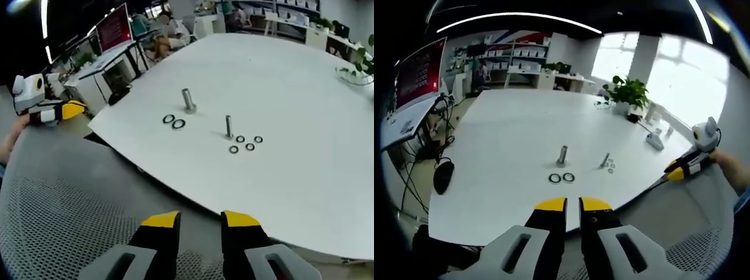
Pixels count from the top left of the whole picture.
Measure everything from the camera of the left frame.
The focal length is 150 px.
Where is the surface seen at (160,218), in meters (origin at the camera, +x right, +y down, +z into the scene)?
(-0.019, 0.054, 0.090)

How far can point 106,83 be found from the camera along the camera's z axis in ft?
6.241

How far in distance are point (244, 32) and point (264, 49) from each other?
400.0cm

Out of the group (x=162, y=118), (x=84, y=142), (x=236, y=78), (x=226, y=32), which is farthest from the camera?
(x=226, y=32)

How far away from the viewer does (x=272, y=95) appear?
1.180 feet

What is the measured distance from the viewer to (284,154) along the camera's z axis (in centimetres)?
24.6

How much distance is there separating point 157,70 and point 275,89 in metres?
0.553

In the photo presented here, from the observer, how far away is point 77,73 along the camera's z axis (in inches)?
88.37

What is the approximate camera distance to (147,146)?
35.7 centimetres

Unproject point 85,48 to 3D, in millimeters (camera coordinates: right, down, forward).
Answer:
(-3125, -2823, 3062)

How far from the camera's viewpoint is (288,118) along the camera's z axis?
296 mm

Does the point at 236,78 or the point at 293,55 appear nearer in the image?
the point at 236,78

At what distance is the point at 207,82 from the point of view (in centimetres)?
47.4

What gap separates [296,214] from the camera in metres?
0.171

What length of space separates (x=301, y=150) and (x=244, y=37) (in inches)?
37.03

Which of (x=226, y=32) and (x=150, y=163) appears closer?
(x=150, y=163)

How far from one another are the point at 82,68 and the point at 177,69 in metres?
2.978
